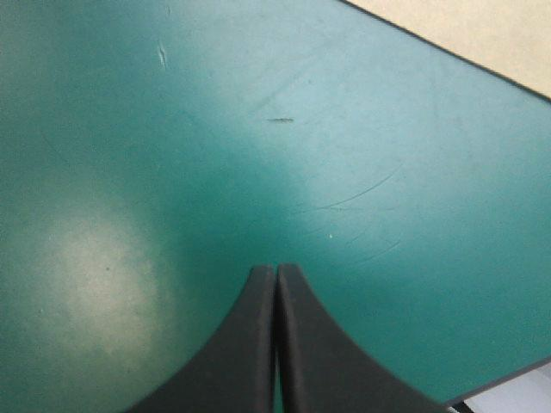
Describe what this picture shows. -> A dark gripper points over a scuffed green surface, with part of a flat tan object at the upper right.
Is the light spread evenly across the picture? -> No, there is a bright glare at the lower left and other parts are darker.
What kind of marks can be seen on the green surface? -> Scratches and scuffs
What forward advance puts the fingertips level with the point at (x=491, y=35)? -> 2.4 inches
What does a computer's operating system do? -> It manages the hardware and lets other programs run.
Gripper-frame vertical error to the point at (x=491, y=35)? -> up 2.7 inches
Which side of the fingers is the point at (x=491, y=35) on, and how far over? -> right 3.0 inches
